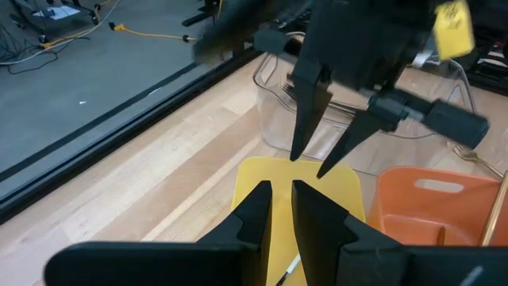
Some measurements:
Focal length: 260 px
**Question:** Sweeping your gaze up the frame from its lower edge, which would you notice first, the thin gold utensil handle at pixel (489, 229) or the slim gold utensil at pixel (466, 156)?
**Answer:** The thin gold utensil handle

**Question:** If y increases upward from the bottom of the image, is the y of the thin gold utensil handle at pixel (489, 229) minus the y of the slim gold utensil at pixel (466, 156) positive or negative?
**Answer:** Negative

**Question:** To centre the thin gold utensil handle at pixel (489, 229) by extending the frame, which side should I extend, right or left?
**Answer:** Right

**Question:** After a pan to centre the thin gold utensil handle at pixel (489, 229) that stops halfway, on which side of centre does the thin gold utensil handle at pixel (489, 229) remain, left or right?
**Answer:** Right

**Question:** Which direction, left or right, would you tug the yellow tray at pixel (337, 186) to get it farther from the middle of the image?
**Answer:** Right

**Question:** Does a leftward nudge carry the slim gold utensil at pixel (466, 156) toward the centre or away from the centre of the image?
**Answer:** Toward the centre

